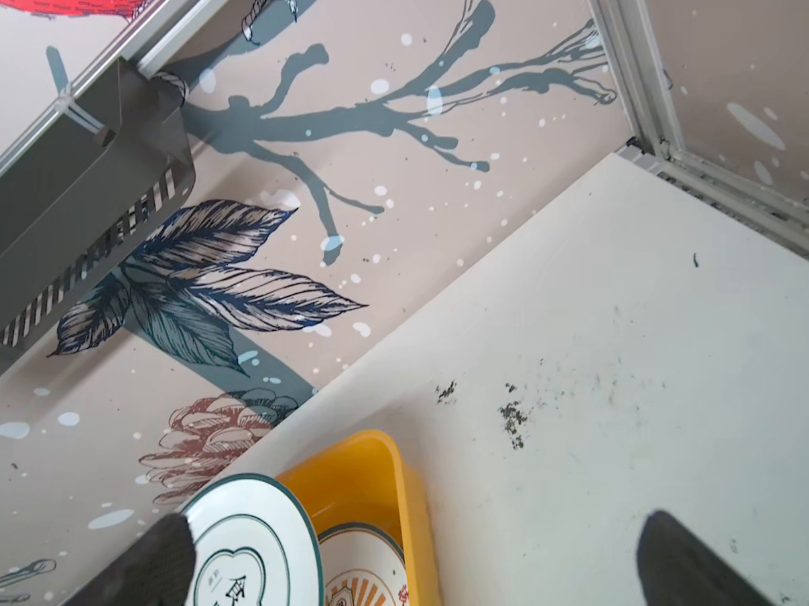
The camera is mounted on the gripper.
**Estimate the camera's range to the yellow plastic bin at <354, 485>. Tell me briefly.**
About 492 millimetres from the camera.

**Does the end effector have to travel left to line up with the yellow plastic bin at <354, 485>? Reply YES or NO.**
YES.

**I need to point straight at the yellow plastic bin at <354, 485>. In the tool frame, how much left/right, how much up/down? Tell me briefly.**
Shift 70 millimetres left and 321 millimetres down.

